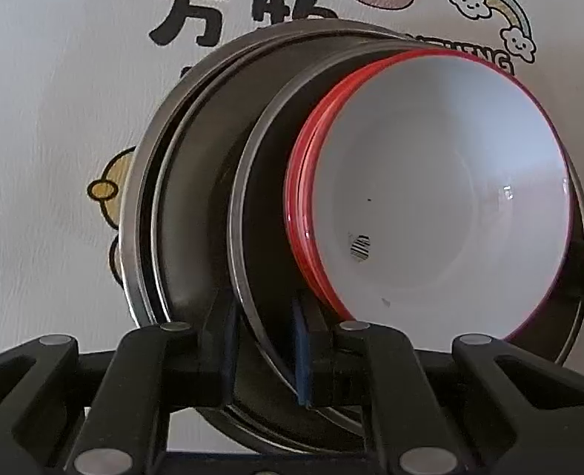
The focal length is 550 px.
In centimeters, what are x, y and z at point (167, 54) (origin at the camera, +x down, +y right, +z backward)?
(-7.6, -5.2, -21.7)

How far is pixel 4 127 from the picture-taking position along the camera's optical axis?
0.195m

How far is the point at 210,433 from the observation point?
19.4cm

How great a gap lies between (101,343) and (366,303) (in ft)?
0.328

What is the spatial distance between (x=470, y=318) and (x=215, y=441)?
10.1cm

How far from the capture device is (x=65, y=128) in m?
0.202

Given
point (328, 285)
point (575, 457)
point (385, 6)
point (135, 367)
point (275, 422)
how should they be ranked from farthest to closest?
point (385, 6) → point (275, 422) → point (328, 285) → point (135, 367) → point (575, 457)

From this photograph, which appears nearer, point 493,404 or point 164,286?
point 493,404

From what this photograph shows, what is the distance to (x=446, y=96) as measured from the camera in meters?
0.158

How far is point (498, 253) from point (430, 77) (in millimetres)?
61

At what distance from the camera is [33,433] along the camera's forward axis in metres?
0.071

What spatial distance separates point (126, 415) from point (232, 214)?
0.253ft

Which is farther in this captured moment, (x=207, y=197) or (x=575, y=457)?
(x=207, y=197)

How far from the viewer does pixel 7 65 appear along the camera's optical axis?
0.198 m

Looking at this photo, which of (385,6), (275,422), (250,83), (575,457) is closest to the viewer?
(575,457)

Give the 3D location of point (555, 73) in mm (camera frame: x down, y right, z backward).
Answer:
(-89, 150, -277)

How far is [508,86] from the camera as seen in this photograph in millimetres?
151

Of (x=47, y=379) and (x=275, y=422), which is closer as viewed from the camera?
(x=47, y=379)

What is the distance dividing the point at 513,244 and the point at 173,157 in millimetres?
116

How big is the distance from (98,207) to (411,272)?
0.117 metres

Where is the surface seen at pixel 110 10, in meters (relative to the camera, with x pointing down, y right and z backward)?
(-0.096, -0.077, -0.213)

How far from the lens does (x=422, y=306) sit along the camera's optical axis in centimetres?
16.9

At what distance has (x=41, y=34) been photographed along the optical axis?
20.3cm
